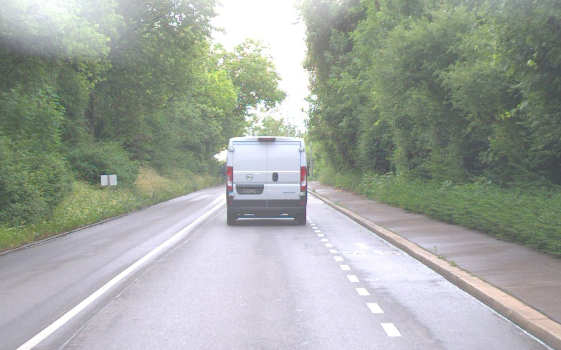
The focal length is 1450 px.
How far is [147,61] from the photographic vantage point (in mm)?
75697

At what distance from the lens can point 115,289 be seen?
17.6 meters

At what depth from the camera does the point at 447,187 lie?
1475 inches

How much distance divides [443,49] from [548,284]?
17.8 meters

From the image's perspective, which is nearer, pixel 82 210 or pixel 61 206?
pixel 61 206

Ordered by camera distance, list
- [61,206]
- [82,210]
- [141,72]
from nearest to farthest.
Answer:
[61,206]
[82,210]
[141,72]

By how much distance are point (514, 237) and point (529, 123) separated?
4.74 meters

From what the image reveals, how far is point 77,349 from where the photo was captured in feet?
38.8

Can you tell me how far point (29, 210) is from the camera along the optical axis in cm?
3275

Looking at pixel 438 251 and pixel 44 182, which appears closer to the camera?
pixel 438 251

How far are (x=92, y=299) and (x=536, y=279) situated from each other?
4992 millimetres

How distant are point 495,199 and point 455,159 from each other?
13.1 meters

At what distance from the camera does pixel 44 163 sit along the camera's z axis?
3520cm

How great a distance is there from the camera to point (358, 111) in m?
67.8

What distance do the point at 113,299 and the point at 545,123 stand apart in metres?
12.1

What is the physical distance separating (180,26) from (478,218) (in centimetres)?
5157

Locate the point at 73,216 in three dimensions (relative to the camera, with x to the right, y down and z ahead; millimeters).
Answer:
(-5307, 1054, 37289)

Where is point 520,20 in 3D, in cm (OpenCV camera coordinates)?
(317, -202, 1915)

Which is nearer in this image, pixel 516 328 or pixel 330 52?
pixel 516 328

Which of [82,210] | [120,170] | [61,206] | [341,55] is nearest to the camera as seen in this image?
[61,206]

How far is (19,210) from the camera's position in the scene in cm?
3240

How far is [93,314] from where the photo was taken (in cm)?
1457

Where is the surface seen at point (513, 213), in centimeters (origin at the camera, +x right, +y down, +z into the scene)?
(390, 65, 2428)
